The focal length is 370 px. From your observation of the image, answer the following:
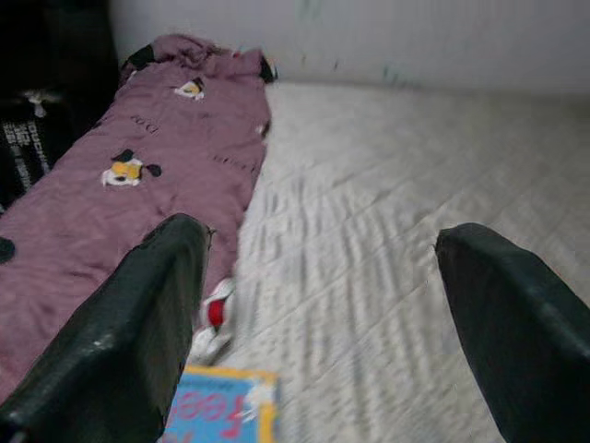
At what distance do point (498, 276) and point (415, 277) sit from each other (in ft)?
1.776

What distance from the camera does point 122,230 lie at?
601 millimetres

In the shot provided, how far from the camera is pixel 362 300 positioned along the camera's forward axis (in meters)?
0.542

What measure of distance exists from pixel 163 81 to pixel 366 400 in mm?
1036

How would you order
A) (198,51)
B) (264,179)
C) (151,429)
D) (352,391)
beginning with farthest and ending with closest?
1. (198,51)
2. (264,179)
3. (352,391)
4. (151,429)

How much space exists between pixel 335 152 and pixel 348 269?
1.328 feet

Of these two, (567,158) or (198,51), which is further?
(198,51)

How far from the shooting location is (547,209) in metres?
0.779

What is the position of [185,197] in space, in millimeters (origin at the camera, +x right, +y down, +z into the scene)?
(-203, -39, 687)

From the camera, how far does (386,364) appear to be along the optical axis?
0.460m

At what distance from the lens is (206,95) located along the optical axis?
107.0cm

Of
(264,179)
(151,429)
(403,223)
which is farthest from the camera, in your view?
(264,179)

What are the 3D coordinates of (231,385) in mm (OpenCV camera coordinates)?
(-71, 184, 412)

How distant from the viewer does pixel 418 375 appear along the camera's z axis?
1.479ft

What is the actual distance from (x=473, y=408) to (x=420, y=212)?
1.278 ft

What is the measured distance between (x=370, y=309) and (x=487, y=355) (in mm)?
467

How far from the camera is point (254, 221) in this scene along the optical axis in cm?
67.9

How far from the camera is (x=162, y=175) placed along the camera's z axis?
2.445ft

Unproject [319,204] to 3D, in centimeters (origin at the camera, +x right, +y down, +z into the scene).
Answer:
(4.5, -2.7, 73.7)

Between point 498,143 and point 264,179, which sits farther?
point 498,143

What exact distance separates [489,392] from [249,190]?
68.9 centimetres

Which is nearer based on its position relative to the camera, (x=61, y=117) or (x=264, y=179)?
(x=264, y=179)

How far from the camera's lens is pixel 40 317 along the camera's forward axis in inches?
16.01
